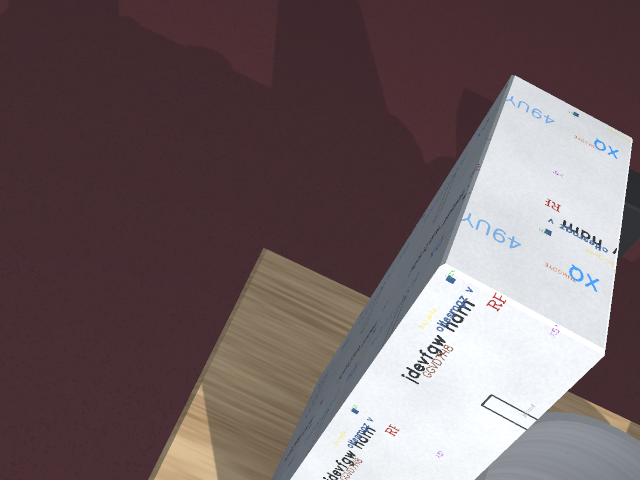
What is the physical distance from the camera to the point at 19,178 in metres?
1.586

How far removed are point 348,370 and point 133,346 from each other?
1.237 m

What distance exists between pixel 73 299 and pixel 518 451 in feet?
4.212

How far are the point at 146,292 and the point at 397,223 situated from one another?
62.5cm

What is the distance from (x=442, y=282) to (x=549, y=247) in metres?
0.030

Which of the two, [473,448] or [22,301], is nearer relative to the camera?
[473,448]

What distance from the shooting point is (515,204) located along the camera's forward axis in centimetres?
19.5

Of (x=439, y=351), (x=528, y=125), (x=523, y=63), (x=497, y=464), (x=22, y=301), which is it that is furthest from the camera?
(x=523, y=63)

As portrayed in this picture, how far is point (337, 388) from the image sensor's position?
0.249 metres

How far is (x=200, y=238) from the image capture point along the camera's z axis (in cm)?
164.3

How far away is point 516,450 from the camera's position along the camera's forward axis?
264 mm

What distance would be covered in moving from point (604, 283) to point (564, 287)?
0.012 metres

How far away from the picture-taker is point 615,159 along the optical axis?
0.224 meters

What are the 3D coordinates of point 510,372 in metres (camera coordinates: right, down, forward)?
(0.043, 0.030, 0.185)

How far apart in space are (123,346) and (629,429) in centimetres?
113.9

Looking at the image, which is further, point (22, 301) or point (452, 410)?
point (22, 301)

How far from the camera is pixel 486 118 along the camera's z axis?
0.790 ft

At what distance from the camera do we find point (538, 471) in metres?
0.278

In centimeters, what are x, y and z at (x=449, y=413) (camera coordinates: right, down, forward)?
(3.1, 4.2, 20.1)

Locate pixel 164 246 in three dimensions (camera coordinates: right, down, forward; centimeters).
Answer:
(-30.0, 1.3, 159.8)

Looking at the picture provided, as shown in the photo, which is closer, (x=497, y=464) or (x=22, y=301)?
(x=497, y=464)

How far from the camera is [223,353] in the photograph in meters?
0.345

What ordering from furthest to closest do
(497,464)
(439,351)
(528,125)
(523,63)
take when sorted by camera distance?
1. (523,63)
2. (497,464)
3. (528,125)
4. (439,351)
